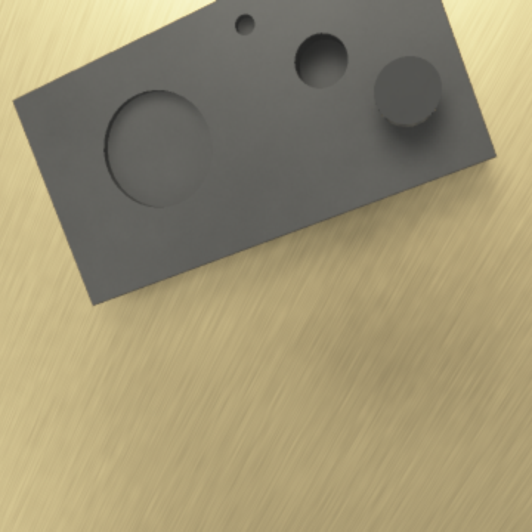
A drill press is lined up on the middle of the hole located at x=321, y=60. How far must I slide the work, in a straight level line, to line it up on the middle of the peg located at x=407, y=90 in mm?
30 mm
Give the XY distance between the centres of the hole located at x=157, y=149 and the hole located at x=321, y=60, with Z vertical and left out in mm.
63 mm
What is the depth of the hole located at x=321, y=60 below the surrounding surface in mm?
11 mm
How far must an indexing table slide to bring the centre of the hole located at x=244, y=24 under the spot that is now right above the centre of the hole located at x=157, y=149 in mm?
51 mm
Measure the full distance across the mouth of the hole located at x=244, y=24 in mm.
7 mm
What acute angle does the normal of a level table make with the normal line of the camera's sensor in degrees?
14°
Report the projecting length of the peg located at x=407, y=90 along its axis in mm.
13 mm
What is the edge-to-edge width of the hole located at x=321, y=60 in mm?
17 mm
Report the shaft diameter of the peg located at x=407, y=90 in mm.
20 mm
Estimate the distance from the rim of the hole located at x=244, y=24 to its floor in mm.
4 mm
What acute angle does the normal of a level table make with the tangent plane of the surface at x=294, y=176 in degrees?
90°
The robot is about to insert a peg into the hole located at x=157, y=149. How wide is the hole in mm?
40 mm
